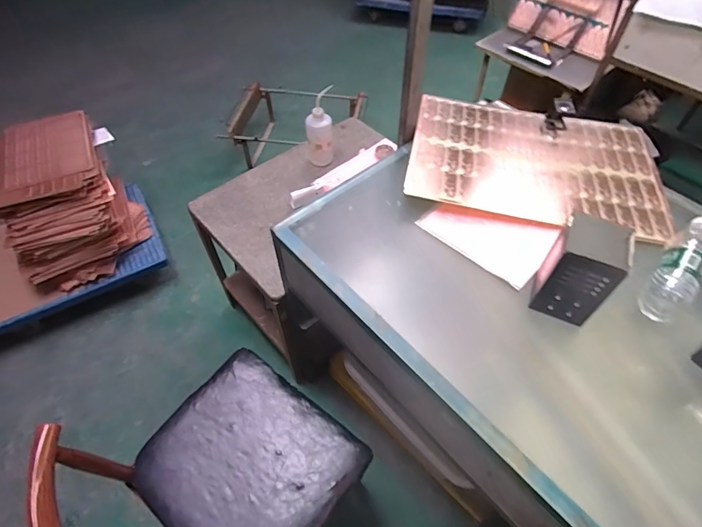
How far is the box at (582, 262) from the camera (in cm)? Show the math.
Edges: (613, 222), (556, 318)
Physical span: about 16.5 cm
Apparent span = sqrt((613 - 556)^2 + (318 - 222)^2) = 112 px
Focal length: about 420 px
Depth = focal length * physical span / apparent span = 420 * 16.5 / 112 = 61.9 cm
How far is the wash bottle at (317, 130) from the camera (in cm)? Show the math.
Edges: (321, 90), (320, 166)
Physical span: about 21.5 cm
Apparent span = sqrt((321 - 320)^2 + (166 - 90)^2) = 76 px
Depth = focal length * physical span / apparent span = 420 * 21.5 / 76 = 118.8 cm
